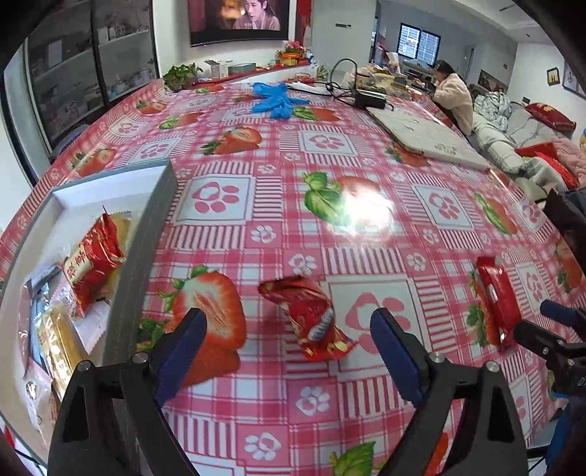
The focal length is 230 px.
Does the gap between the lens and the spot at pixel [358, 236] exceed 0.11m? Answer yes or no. yes
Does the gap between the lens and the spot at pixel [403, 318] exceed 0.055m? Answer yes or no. yes
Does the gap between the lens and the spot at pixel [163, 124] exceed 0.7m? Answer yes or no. no
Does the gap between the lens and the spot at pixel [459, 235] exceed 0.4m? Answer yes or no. no
